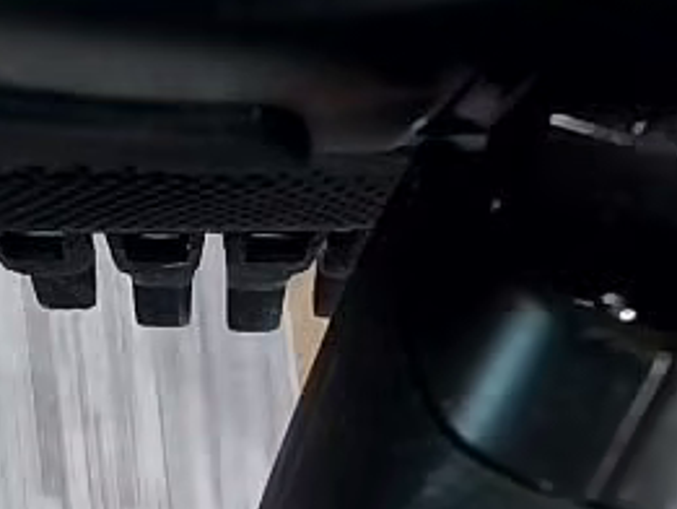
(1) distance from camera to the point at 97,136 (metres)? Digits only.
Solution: 0.075
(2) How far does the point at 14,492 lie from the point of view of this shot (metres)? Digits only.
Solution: 0.673
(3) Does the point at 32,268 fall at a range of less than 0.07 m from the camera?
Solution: No
